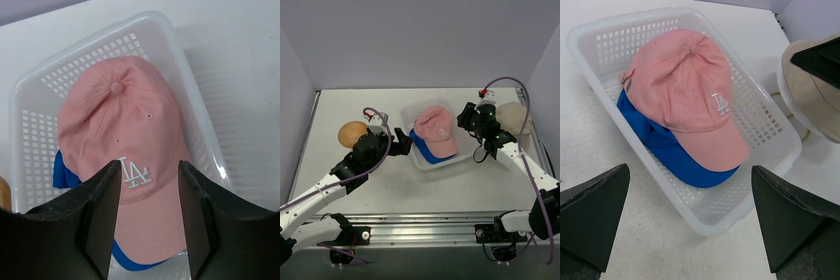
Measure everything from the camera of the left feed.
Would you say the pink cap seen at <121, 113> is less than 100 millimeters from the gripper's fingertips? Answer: no
